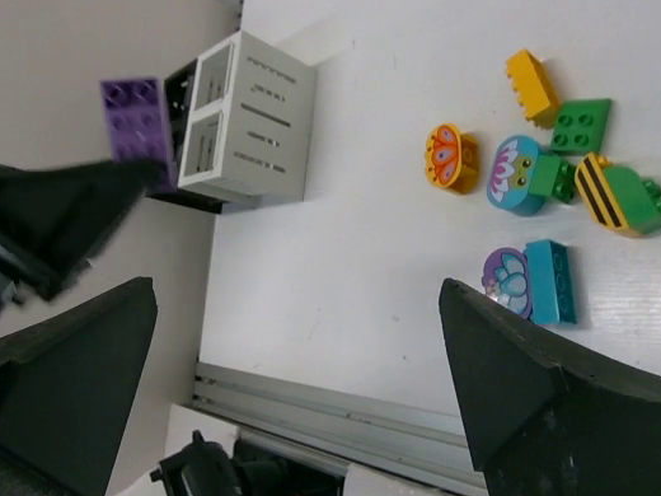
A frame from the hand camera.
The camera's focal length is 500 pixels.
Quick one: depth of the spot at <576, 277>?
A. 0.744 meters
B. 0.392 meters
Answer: B. 0.392 meters
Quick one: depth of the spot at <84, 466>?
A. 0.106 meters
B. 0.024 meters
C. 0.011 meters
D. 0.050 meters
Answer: A. 0.106 meters
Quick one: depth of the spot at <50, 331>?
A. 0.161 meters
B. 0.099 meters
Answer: B. 0.099 meters
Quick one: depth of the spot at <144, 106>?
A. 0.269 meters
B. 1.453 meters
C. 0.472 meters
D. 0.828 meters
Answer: A. 0.269 meters
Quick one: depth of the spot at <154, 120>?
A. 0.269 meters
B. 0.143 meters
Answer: A. 0.269 meters
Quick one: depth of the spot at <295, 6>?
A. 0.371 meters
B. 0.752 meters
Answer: B. 0.752 meters
